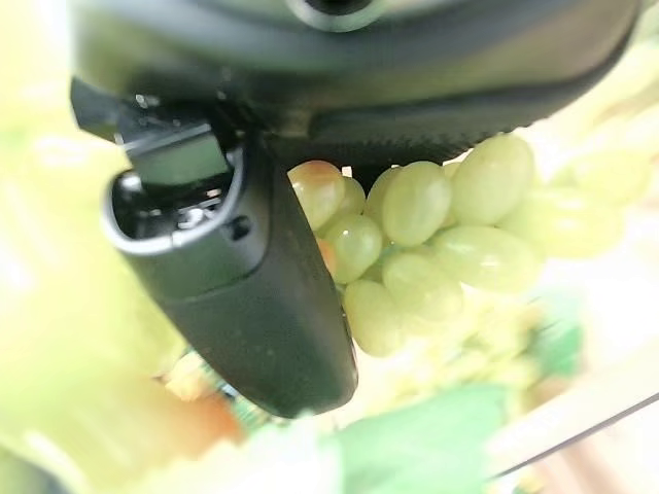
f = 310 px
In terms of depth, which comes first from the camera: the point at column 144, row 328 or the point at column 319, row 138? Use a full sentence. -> Depth-wise, of the point at column 144, row 328 and the point at column 319, row 138, the nearer is the point at column 319, row 138.
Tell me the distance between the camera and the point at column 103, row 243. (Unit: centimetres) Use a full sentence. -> The depth of the point at column 103, row 243 is 14.3 cm.
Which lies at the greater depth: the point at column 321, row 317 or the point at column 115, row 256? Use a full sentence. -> In this photo, of the point at column 321, row 317 and the point at column 115, row 256, the more distant one is the point at column 115, row 256.
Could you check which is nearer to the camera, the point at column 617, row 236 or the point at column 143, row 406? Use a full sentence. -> Looking at the point at column 617, row 236 and the point at column 143, row 406, what sits nearer the lens is the point at column 617, row 236.
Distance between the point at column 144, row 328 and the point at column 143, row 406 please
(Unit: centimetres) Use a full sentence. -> Going straight from the point at column 144, row 328 to the point at column 143, row 406 covers 3.7 cm.
